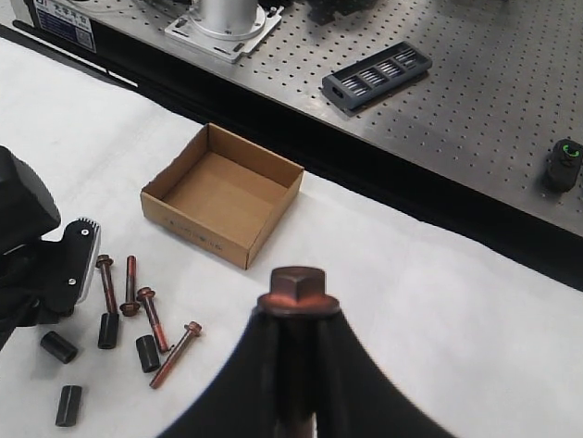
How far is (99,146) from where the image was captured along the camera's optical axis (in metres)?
0.63

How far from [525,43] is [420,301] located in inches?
21.93

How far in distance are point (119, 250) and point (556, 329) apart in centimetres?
53.6

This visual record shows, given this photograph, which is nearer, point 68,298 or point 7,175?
point 7,175

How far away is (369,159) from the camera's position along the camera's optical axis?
0.65m

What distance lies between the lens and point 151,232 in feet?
1.85

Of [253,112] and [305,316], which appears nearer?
[305,316]

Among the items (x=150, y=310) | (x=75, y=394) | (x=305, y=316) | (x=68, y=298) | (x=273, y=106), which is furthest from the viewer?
(x=273, y=106)

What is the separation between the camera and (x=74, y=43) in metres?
0.77

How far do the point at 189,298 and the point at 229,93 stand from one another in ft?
1.06

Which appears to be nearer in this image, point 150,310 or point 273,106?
point 150,310

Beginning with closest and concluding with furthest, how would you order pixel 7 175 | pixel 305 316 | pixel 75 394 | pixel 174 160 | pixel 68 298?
pixel 305 316 < pixel 7 175 < pixel 68 298 < pixel 75 394 < pixel 174 160

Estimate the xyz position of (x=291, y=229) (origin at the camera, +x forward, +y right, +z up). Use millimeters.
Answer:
(595, -1, -13)

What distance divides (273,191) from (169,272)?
0.18 m

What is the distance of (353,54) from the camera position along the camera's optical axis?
0.73 meters

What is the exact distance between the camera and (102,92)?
685 mm

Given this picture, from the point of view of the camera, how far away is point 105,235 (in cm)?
55.3

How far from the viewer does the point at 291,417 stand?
10.3 cm

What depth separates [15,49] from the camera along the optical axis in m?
0.71

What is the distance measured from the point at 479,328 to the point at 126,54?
0.66 metres

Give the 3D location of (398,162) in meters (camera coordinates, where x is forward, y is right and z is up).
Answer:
(0.627, 0.149, 0.079)

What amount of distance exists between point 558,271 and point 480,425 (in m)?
0.25

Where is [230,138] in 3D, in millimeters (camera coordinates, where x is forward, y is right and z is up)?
(612, -82, 109)
